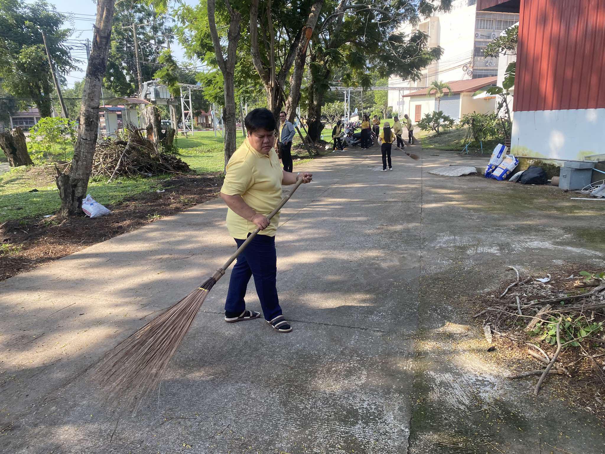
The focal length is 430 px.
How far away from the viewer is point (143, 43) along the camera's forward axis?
40031 mm

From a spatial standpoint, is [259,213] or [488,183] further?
[488,183]

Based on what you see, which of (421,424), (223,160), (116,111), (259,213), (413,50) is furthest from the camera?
(116,111)

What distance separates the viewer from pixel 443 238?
5.68 meters

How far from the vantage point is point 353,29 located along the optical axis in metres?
18.3

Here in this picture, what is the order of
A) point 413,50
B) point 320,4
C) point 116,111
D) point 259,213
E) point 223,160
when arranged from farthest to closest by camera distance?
point 116,111 → point 413,50 → point 223,160 → point 320,4 → point 259,213

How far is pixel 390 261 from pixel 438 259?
54 centimetres

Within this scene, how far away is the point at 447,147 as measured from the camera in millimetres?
19656

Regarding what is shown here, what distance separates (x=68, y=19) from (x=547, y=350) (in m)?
38.5

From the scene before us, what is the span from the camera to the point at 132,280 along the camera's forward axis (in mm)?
4535

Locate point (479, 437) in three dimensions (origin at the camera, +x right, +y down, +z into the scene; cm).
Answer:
(92, 110, 223)

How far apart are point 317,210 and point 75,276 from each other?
4.05m

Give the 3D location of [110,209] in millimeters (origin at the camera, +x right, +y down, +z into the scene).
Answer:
(-3476, -324, 7766)

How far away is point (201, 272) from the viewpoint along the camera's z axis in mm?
4684

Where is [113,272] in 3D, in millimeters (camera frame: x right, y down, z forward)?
(-2095, 509, 4754)

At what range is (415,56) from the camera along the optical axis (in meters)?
19.5

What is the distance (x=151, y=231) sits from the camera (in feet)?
21.1

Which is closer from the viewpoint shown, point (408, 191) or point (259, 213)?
point (259, 213)

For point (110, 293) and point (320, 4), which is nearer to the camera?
point (110, 293)

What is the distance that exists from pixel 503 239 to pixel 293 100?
11033 millimetres

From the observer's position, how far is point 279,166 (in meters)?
3.36

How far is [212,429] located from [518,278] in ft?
10.2

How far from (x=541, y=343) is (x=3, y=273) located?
5.26m
